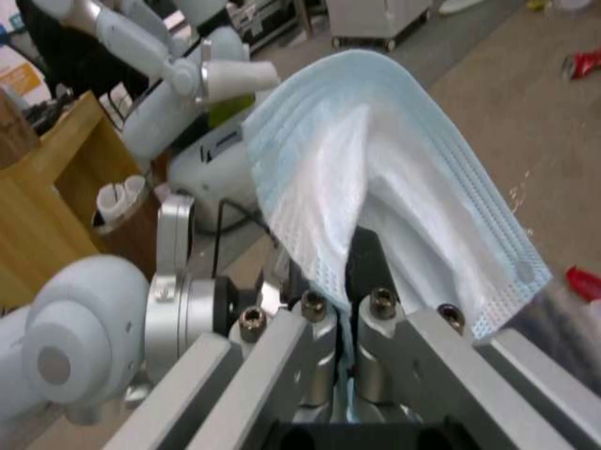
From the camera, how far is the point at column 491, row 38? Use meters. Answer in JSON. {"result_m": 1.284}
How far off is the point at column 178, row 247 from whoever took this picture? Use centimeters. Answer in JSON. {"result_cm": 28.3}
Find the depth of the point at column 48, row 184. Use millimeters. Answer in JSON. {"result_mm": 988}
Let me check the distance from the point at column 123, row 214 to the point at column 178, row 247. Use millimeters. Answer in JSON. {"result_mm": 914}
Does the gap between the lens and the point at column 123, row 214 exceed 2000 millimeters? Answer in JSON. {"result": false}
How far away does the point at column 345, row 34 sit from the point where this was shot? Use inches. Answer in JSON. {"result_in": 73.0}
